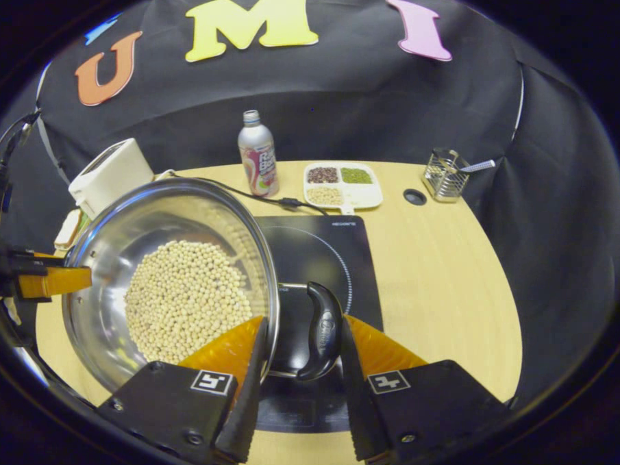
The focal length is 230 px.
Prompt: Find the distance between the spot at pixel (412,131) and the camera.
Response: 53.4 centimetres.

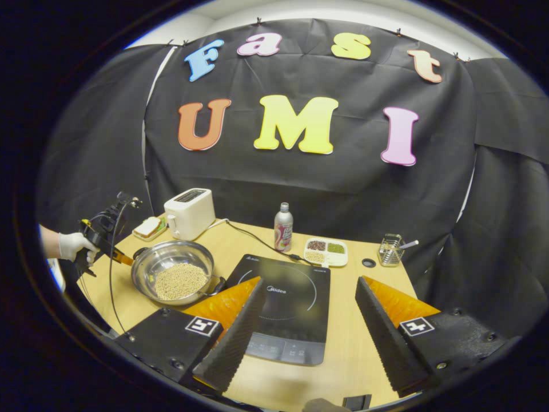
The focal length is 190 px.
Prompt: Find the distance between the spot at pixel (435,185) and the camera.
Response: 58.7 centimetres.

